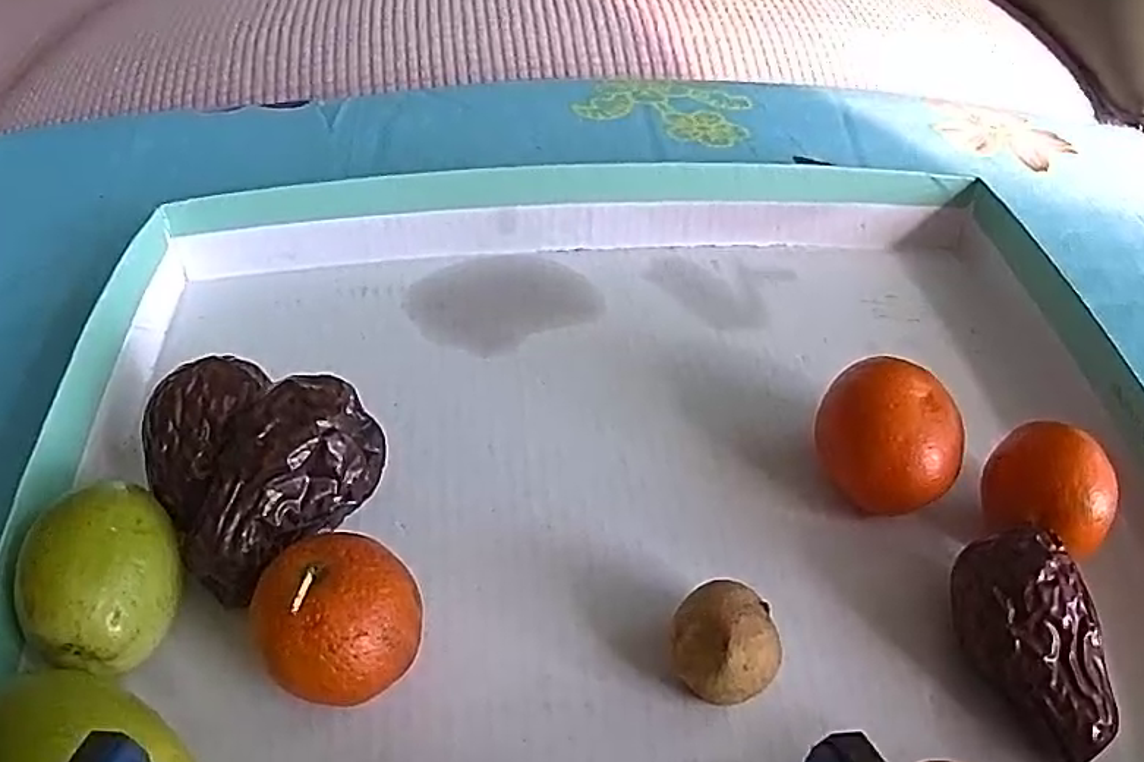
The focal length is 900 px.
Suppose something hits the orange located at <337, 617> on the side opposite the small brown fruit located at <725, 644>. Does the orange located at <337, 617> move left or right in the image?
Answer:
Right.
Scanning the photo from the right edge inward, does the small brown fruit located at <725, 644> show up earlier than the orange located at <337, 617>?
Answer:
Yes.
